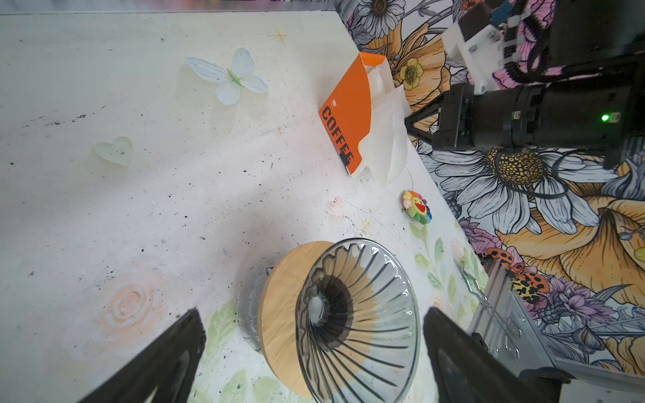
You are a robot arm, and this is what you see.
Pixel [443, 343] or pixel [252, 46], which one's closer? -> pixel [443, 343]
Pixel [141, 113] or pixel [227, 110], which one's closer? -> pixel [141, 113]
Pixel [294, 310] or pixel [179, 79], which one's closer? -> pixel [294, 310]
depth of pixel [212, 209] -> 28.8 cm
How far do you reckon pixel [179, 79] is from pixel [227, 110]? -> 7.1 cm
